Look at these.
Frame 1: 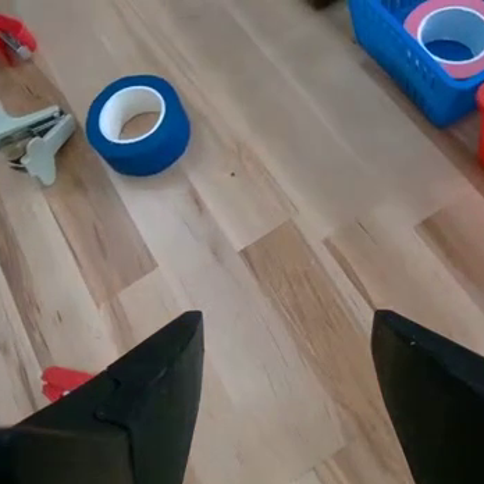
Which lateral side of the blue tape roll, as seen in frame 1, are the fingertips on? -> right
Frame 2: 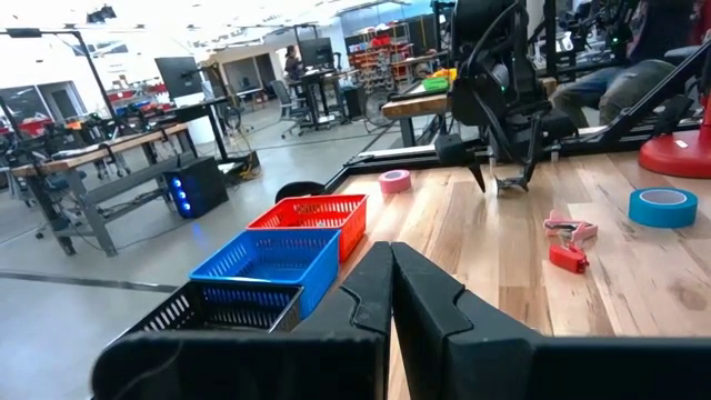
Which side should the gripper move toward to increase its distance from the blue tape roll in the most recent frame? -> left
